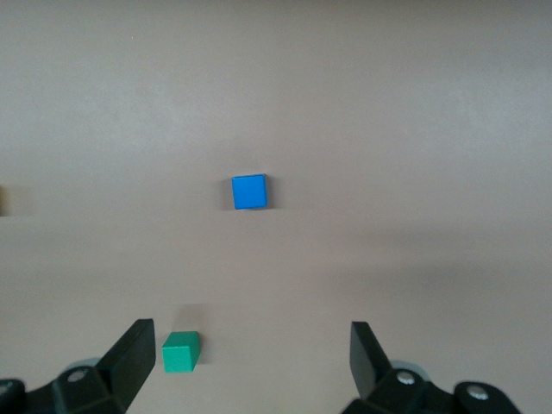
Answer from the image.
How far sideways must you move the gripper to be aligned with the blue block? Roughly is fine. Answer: Roughly 0.03 m to the left.
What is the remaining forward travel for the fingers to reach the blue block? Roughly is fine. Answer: It's 0.36 m.
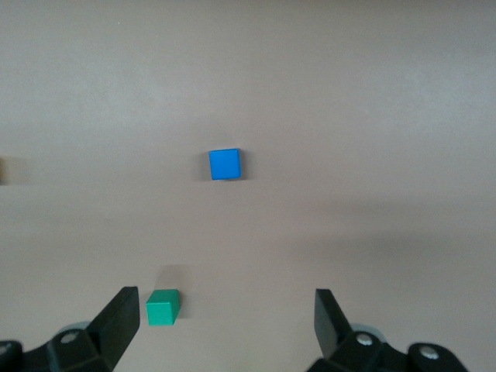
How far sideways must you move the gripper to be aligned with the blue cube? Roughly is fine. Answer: Roughly 0.03 m to the left.
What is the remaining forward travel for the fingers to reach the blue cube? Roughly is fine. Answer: It's 0.36 m.
